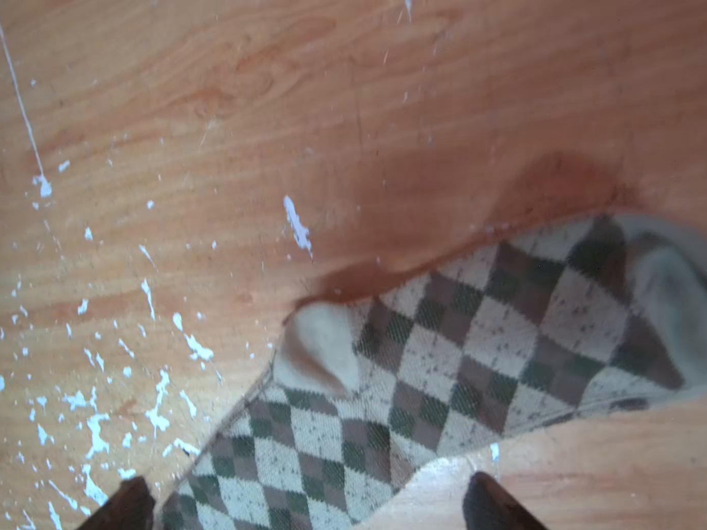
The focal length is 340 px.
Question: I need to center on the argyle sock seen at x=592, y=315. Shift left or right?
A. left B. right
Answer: B

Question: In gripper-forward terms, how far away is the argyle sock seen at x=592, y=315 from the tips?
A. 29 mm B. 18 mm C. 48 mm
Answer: C

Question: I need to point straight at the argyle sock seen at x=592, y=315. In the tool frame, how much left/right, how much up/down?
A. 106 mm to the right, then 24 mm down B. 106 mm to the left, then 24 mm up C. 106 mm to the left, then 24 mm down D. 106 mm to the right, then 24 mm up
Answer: D

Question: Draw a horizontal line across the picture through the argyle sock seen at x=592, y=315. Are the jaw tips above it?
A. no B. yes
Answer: A

